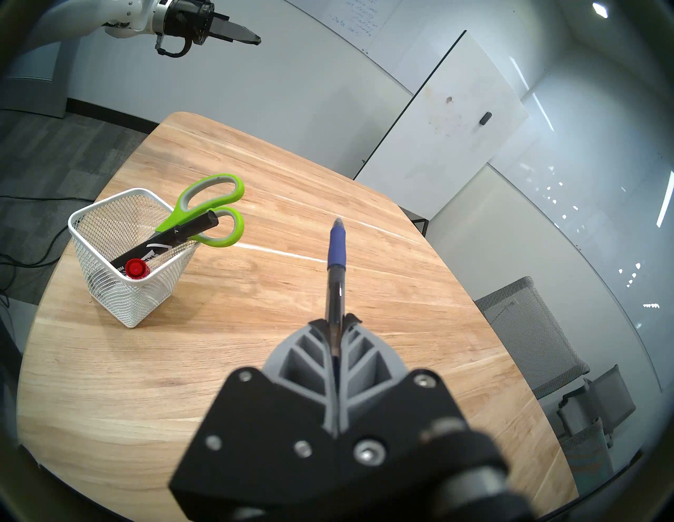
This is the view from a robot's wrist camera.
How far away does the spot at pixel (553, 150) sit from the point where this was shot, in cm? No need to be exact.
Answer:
In this image, the depth of the spot at pixel (553, 150) is roughly 212 centimetres.
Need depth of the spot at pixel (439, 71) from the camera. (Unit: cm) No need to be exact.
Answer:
Looking through the camera, the spot at pixel (439, 71) is about 172 centimetres away.
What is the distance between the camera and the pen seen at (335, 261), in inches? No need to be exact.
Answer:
The depth of the pen seen at (335, 261) is 7 inches.
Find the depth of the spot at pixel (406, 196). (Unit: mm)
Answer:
The distance between the lens and the spot at pixel (406, 196) is 2593 millimetres.
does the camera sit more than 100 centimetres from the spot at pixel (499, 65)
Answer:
yep
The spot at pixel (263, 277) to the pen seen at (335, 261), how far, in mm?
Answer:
The 3D distance between the spot at pixel (263, 277) and the pen seen at (335, 261) comes to 275 millimetres.
